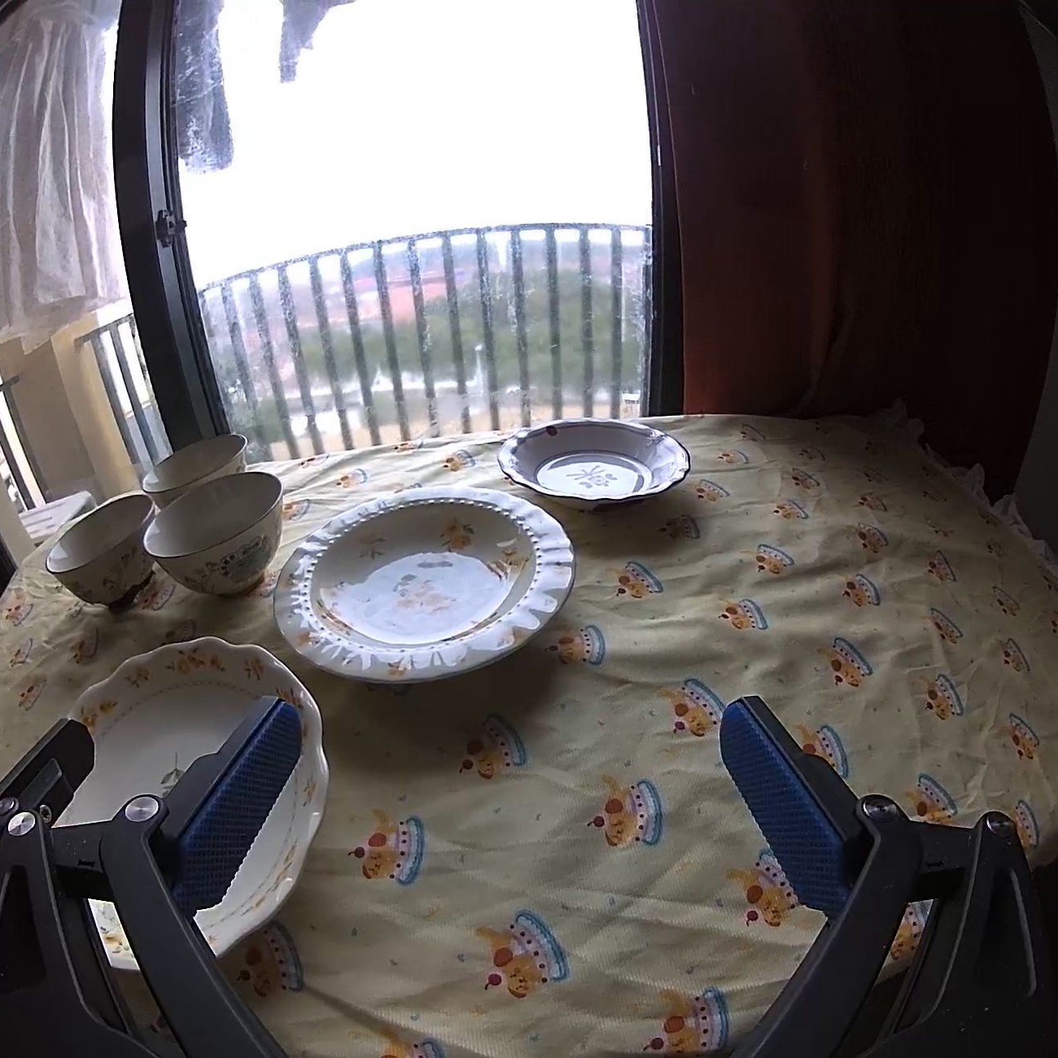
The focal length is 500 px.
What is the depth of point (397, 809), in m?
0.225
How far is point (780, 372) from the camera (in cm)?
54.7
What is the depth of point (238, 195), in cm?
51.8
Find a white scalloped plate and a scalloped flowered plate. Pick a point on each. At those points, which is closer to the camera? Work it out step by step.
White scalloped plate: pixel (432, 582), depth: about 35.9 cm
Scalloped flowered plate: pixel (170, 703), depth: about 26.2 cm
Comparison: 26.2 < 35.9
Closer: scalloped flowered plate
